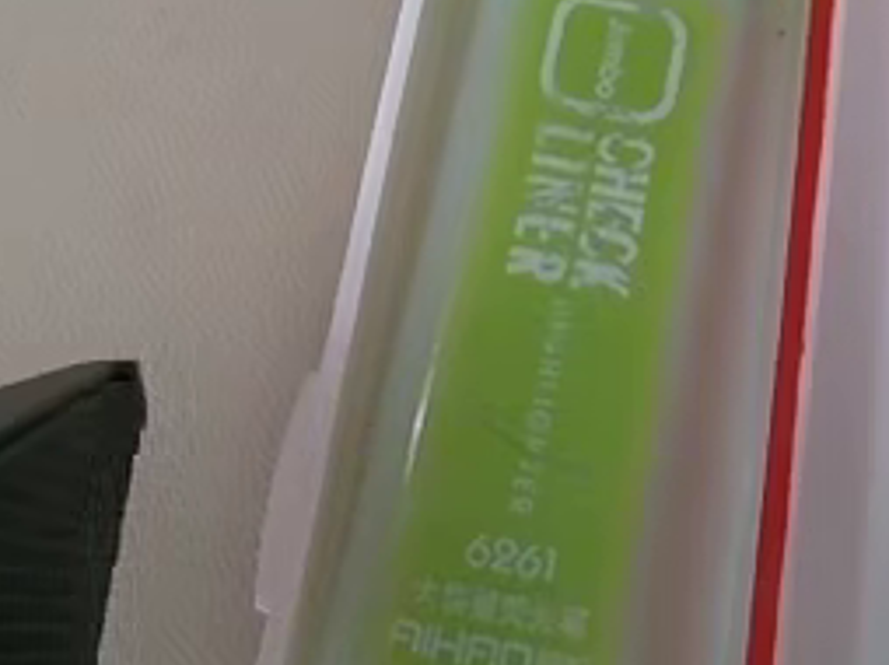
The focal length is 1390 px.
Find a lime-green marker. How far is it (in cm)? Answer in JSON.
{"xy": [481, 645], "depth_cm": 11.3}
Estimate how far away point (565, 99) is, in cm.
12.9
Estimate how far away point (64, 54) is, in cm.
14.3
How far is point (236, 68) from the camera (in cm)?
14.3
